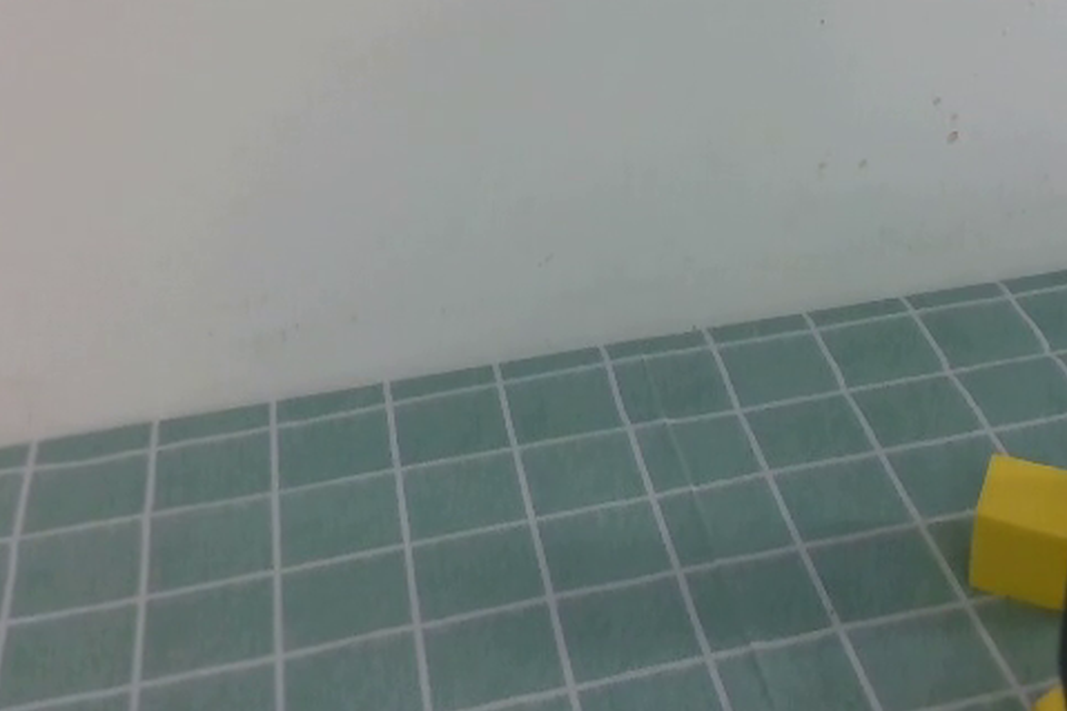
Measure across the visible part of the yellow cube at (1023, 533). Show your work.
Real size ≈ 5.3 cm
Edge pixels: (1011, 601), (1037, 465)
Apparent size = √((1037 - 1011)² + (601 - 465)²) = 138 px
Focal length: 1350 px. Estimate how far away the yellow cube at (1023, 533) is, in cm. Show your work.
Depth = focal length · real size / apparent size = 1350 · 5.3 / 138 = 51.8 cm
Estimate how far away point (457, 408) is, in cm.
64.8
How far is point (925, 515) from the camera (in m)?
0.58
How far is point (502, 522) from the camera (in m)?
0.58
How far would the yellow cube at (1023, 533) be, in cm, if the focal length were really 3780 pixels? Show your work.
Depth = focal length · real size / apparent size = 3780 · 5.3 / 138 = 145.2 cm
